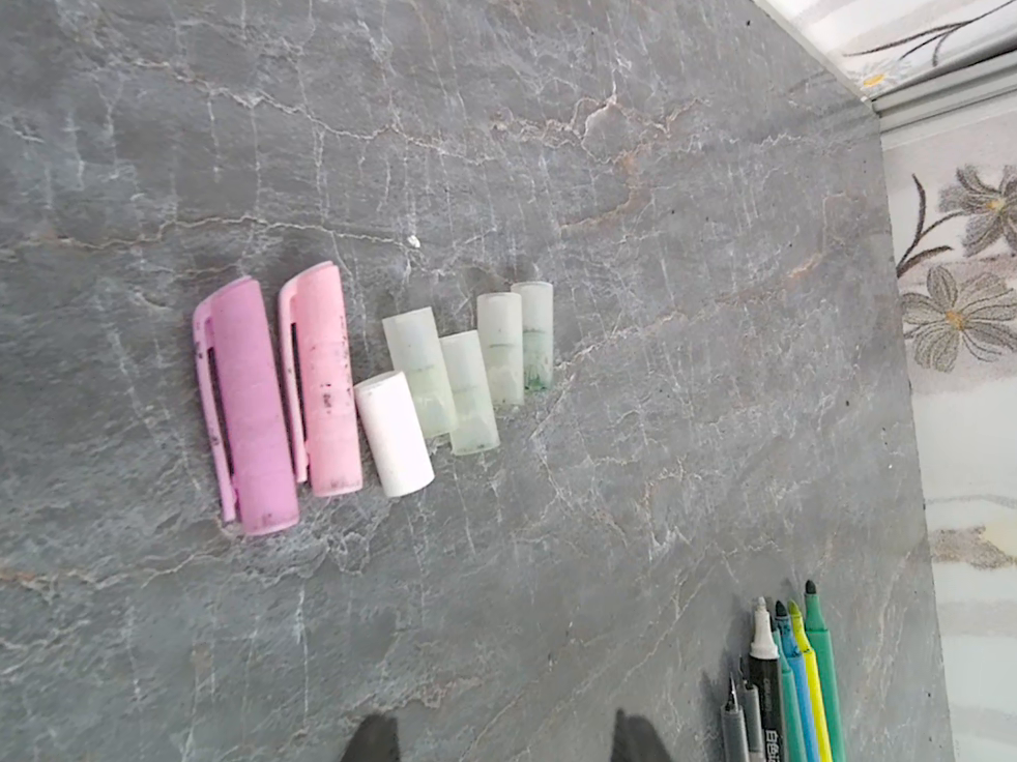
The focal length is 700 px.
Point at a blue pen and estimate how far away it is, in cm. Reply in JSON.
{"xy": [782, 621], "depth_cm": 37.1}
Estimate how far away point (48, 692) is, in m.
0.14
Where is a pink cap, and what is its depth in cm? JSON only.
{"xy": [230, 319], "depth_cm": 16.6}
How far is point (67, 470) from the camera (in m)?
0.15
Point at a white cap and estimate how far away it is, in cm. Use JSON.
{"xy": [388, 414], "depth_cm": 19.3}
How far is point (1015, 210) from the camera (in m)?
0.67
